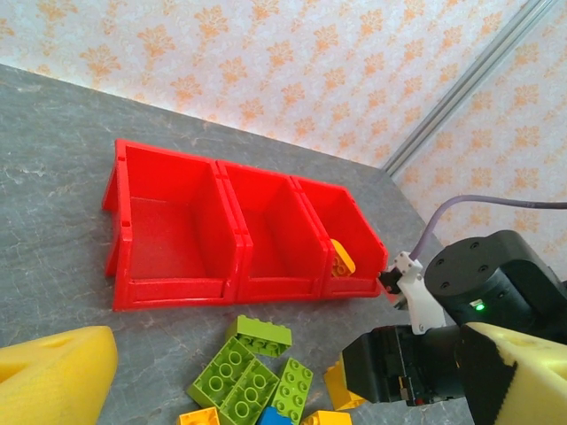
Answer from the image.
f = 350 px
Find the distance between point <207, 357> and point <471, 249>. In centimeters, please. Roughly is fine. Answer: 26
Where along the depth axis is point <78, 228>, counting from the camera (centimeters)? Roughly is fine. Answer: 37
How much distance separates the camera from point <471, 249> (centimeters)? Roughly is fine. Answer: 25
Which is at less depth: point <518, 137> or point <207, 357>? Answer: point <207, 357>
